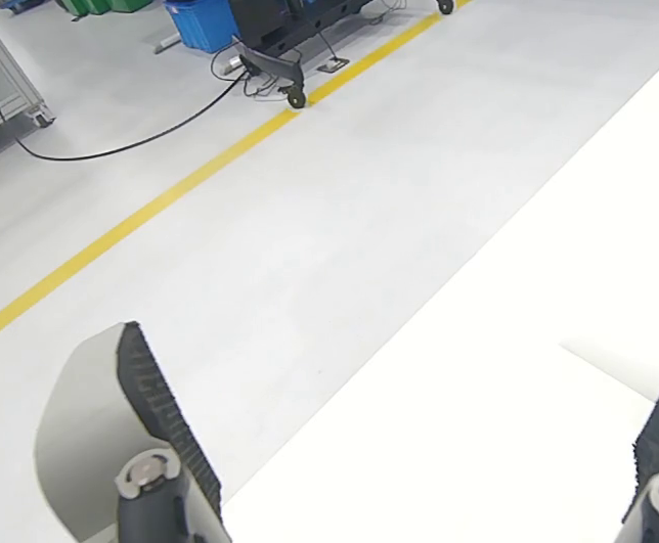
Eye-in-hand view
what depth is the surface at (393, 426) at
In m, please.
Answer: Maybe 0.339 meters.
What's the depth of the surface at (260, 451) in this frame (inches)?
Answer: The depth is 41.1 inches.
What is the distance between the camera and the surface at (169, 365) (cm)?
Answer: Depth: 130.3 centimeters.
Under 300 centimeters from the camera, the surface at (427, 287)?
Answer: Yes
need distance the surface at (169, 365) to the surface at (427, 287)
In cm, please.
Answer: I'd say 68.2 centimeters.
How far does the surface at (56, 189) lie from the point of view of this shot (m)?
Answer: 2.169 meters or so.
